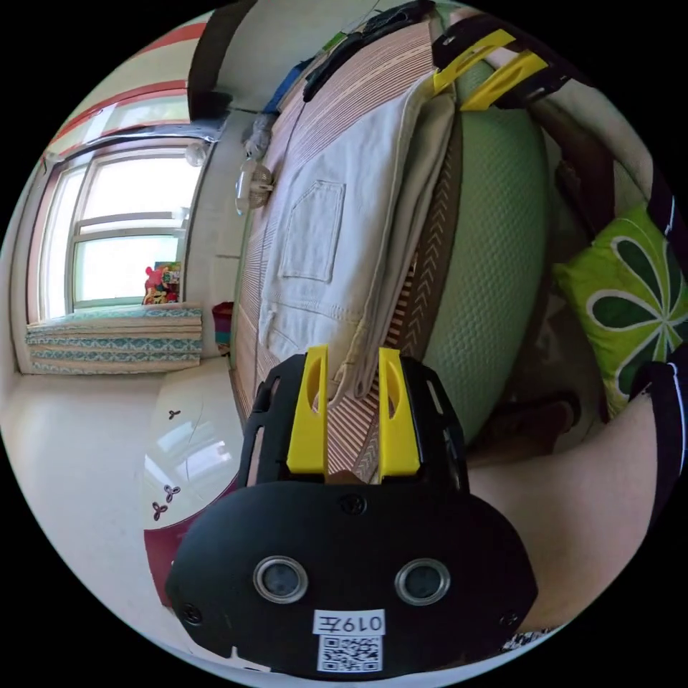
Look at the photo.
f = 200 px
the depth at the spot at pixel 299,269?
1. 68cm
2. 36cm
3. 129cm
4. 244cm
2. 36cm
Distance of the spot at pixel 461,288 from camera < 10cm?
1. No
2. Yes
1. No
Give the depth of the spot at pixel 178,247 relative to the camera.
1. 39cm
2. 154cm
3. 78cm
2. 154cm
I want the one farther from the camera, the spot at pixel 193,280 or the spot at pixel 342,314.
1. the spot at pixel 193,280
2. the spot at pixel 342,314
1. the spot at pixel 193,280
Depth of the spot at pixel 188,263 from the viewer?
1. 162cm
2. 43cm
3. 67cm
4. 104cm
1. 162cm
